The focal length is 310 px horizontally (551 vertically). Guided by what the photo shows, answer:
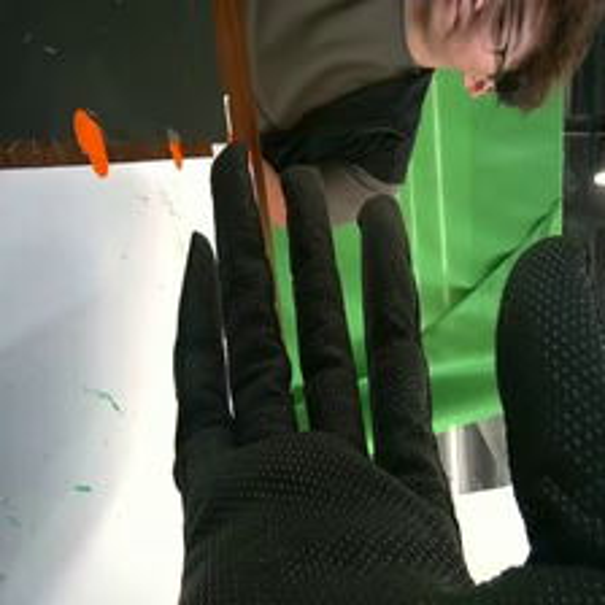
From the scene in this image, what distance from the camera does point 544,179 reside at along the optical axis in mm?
1242

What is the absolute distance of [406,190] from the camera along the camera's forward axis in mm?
1355

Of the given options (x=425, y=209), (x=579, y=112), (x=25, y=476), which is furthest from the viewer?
(x=579, y=112)

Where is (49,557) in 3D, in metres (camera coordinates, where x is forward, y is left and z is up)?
(0.128, 0.108, -0.061)

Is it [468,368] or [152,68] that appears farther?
[468,368]

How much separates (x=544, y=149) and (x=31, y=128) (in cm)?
156.1

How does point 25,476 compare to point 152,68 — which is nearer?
point 25,476

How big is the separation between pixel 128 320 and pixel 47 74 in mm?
79

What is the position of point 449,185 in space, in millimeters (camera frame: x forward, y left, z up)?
(1322, -627, 283)

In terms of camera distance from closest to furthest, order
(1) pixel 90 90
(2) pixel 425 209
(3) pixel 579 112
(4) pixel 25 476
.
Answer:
1. (4) pixel 25 476
2. (1) pixel 90 90
3. (2) pixel 425 209
4. (3) pixel 579 112

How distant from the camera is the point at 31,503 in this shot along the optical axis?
0.403 ft

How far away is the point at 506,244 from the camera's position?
4.368 feet

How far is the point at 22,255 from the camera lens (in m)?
0.128

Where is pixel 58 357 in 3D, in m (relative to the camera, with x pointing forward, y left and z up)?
(0.138, 0.113, -0.015)

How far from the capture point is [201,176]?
28.6 centimetres

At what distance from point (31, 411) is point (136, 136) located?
11.7 cm

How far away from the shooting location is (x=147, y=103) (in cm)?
21.7

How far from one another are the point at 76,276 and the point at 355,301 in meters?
1.283

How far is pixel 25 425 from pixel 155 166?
0.127 meters

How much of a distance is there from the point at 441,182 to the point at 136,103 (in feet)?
4.395

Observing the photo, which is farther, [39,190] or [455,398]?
[455,398]

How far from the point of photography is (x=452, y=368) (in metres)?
1.493

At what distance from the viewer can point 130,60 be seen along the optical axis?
8.04 inches
